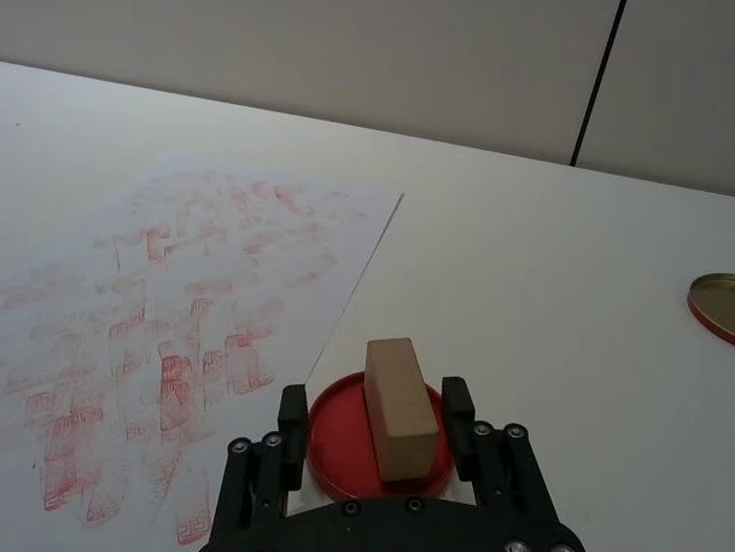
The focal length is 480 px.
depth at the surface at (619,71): 399 millimeters.
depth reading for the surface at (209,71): 533 millimeters.
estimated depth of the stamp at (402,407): 170 millimeters.
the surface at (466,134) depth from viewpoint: 471 millimeters.
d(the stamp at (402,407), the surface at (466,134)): 365 millimeters.
